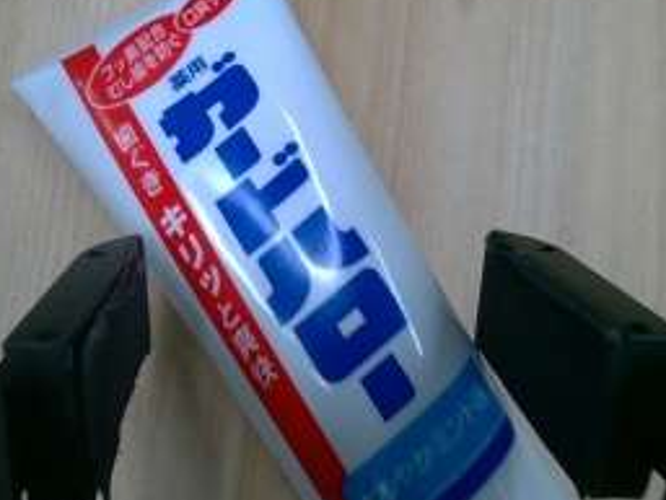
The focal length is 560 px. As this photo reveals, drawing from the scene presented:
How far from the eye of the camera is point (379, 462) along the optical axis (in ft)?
0.33

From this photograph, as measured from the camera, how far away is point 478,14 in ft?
0.46

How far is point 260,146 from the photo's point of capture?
10.1 cm

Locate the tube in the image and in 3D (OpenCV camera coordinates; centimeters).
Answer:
(278, 231), at (-1.0, -0.3, 9.9)

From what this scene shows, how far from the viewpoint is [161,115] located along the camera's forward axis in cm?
10.1

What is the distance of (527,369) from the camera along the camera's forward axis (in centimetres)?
8.8

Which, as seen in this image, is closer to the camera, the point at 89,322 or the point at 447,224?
the point at 89,322

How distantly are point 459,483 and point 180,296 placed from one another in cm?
5.9

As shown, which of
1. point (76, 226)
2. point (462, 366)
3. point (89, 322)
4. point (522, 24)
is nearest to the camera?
point (89, 322)

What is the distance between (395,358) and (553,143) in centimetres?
7.3

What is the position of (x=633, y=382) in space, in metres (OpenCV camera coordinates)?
(0.035, 0.015, 0.071)

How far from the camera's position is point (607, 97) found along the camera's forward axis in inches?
5.68

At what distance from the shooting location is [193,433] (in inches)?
4.66

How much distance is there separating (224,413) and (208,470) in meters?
0.01

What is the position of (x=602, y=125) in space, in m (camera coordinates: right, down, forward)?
(0.065, -0.030, 0.143)

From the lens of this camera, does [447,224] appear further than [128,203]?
Yes

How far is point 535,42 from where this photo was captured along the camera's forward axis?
14.2 centimetres

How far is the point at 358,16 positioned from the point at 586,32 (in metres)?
0.06
